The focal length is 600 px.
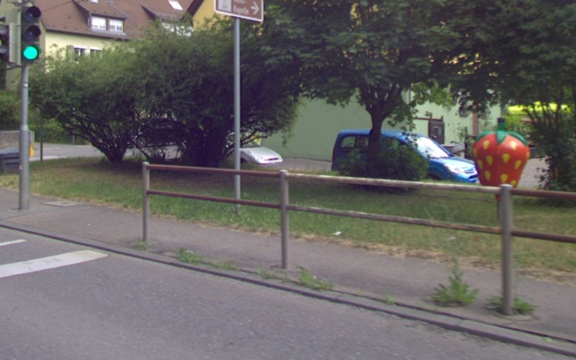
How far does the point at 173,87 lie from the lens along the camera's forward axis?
41.8 feet

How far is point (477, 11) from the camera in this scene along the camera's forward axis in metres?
9.61

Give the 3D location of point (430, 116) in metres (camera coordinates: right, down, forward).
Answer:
(2.90, -1.29, 12.52)

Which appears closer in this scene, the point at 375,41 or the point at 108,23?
the point at 375,41

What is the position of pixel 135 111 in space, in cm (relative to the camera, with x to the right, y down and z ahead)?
(-388, -168, 1486)

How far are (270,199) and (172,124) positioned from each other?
20.0ft

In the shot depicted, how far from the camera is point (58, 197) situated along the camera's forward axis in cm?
1109

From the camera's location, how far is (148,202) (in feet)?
33.2

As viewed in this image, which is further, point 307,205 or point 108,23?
point 108,23

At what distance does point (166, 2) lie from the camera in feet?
181

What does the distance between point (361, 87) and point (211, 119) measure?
5.65 metres

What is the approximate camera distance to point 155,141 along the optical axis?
51.6ft

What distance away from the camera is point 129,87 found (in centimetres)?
1329

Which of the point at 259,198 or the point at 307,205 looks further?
the point at 259,198

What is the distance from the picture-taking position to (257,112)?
14.3 meters

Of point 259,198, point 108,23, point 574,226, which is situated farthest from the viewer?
point 108,23

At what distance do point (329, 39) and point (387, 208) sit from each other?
2.73 metres

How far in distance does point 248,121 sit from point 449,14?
21.1 ft

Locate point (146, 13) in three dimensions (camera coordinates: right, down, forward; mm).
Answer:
(-12573, -14282, 50897)

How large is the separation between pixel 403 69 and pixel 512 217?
2.67 m

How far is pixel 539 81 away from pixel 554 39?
2.55ft

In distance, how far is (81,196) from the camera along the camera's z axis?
35.9 feet

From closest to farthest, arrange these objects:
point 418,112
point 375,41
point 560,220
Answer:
1. point 560,220
2. point 375,41
3. point 418,112
